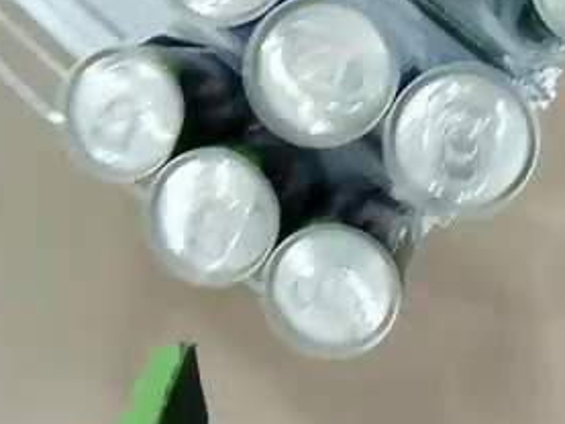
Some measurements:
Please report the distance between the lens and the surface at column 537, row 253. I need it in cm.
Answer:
38.0 cm
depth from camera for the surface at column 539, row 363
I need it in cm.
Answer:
39.4 cm
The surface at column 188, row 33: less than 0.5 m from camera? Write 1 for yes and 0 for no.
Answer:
1
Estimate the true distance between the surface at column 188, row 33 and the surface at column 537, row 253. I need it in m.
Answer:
0.224 m
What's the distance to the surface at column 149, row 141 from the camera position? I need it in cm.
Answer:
27.8 cm
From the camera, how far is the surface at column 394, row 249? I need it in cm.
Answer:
29.4 cm
